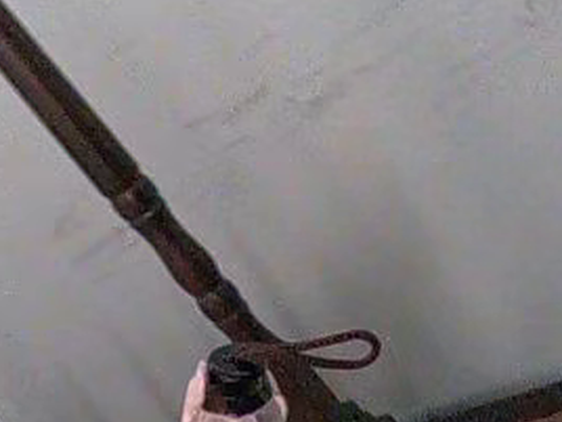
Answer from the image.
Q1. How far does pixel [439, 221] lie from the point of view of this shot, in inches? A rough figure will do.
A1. 14

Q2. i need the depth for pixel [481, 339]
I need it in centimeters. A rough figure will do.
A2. 38

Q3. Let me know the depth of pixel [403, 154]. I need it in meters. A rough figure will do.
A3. 0.34

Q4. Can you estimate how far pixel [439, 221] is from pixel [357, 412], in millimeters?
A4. 100

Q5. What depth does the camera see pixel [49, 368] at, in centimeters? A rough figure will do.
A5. 45

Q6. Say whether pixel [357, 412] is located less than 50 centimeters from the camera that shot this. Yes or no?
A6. Yes

